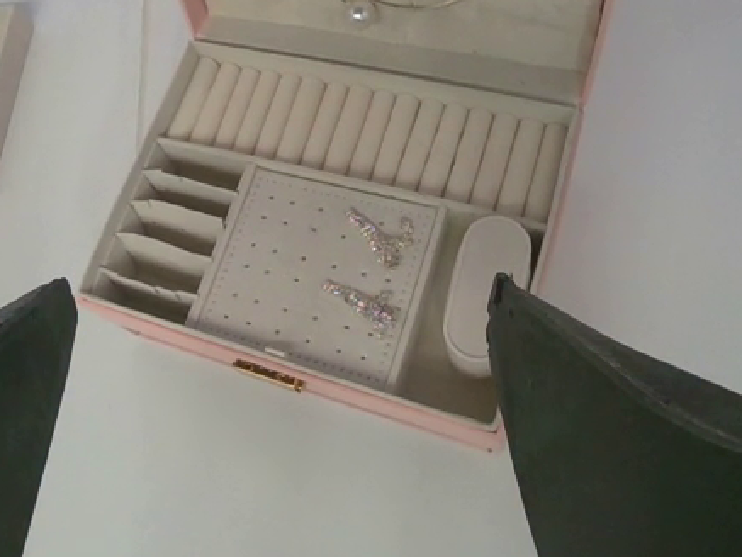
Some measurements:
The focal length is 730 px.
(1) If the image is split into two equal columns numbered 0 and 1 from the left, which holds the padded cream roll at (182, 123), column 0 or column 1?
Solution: column 0
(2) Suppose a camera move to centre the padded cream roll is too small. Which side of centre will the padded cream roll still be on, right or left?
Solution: left
